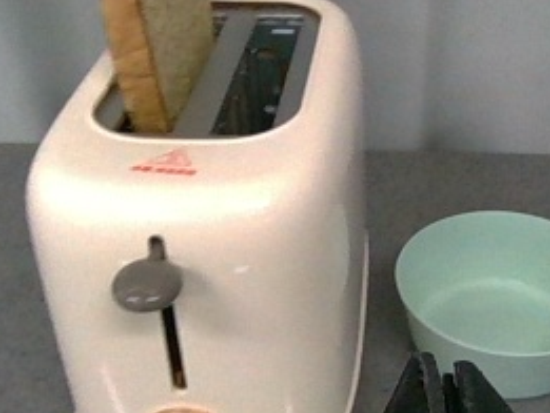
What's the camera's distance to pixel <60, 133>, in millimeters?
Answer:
Approx. 344 millimeters
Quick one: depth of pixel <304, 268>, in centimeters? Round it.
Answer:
Approx. 32 centimeters
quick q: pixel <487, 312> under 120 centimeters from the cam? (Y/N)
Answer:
Y
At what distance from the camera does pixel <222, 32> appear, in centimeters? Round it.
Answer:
Approx. 43 centimeters
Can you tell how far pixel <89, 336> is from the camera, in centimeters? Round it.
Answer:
Approx. 34 centimeters
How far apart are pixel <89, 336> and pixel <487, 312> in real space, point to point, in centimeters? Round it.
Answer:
Approx. 24 centimeters
